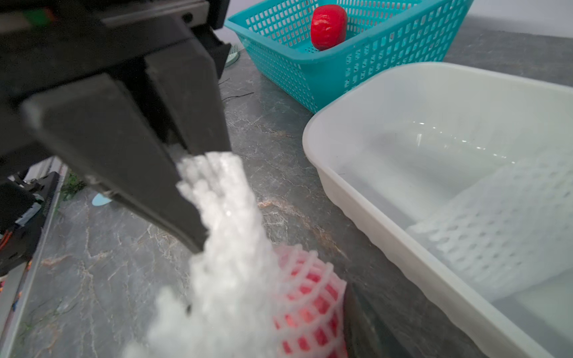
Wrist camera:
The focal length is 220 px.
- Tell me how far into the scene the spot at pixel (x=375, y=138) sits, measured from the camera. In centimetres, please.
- 25.0 centimetres.
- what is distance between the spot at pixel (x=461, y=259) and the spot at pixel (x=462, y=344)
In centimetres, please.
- 4.6 centimetres.
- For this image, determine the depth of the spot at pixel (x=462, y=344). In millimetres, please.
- 141 millimetres.
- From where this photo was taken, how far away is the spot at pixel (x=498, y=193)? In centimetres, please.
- 15.1 centimetres.
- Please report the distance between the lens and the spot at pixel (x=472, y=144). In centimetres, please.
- 21.1 centimetres.
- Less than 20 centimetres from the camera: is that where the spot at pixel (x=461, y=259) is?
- Yes.
